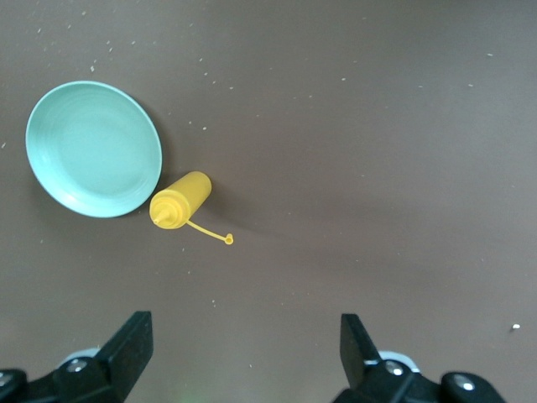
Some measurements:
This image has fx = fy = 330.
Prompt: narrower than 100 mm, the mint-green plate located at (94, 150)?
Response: no

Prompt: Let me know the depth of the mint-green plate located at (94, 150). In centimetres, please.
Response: approximately 49.0 cm

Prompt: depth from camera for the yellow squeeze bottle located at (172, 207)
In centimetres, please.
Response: approximately 36.2 cm

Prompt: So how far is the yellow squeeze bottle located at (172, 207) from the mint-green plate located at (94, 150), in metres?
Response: approximately 0.221 m

